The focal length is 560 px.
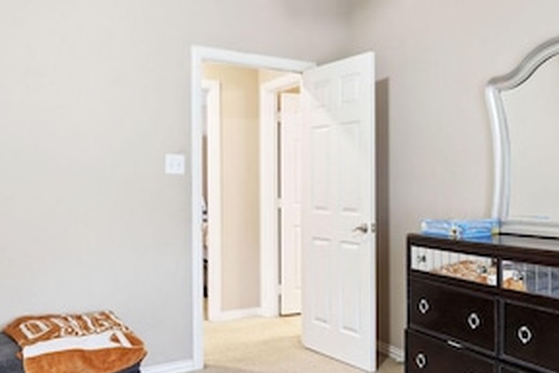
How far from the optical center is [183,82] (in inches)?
149

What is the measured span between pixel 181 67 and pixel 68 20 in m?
0.65

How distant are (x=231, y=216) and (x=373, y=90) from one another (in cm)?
217

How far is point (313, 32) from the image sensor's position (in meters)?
4.16

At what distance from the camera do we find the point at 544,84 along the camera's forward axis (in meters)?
2.52

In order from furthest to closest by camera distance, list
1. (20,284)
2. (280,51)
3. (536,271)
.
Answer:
(280,51) > (20,284) > (536,271)

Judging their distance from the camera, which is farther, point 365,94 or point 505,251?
point 365,94

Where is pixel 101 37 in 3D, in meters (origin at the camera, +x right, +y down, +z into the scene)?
(-0.99, -0.88, 3.60)

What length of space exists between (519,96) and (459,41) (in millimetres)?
610

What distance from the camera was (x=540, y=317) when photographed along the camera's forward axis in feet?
6.56

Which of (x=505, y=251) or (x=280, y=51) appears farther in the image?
(x=280, y=51)

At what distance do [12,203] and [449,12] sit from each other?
2672 mm

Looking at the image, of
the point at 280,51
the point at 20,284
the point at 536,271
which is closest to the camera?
the point at 536,271

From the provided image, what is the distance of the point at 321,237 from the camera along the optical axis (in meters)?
3.92

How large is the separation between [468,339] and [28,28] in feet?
9.45

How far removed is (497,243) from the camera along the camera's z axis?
2.30 metres

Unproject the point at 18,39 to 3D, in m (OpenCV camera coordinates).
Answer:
(-1.36, -0.80, 3.42)

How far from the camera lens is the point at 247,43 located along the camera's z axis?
3950mm

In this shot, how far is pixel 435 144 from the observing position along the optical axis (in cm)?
334

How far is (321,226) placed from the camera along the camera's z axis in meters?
3.92

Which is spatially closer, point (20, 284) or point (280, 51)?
point (20, 284)

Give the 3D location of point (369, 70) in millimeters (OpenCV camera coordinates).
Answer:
(586, -726, 3458)

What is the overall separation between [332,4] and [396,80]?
36.6 inches
